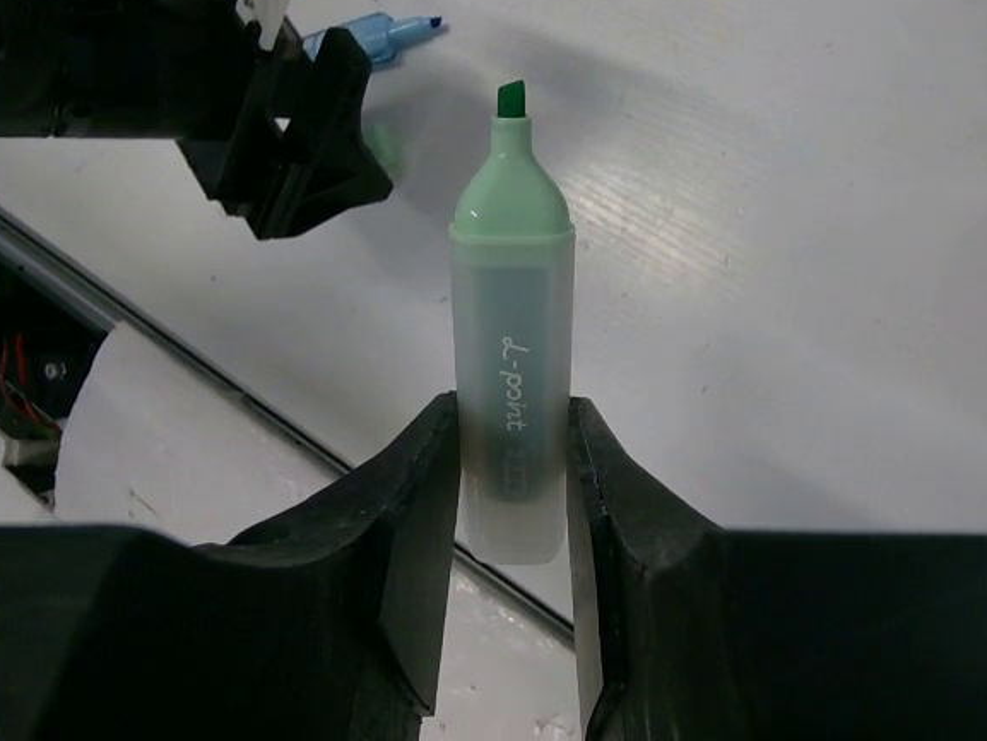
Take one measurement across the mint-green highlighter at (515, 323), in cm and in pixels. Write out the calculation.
Real size ≈ 2.3 cm
Edge pixels: (454, 323), (570, 323)
Size in pixels = 570 - 454 = 116 px
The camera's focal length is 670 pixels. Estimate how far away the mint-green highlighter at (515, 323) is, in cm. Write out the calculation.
Depth = focal length · real size / size in pixels = 670 · 2.3 / 116 = 13.3 cm
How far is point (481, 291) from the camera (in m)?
0.129
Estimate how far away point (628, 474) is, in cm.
9.8
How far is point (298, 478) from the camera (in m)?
0.391
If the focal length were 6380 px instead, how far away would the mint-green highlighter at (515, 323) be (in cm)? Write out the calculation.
Depth = focal length · real size / size in pixels = 6380 · 2.3 / 116 = 126.5 cm
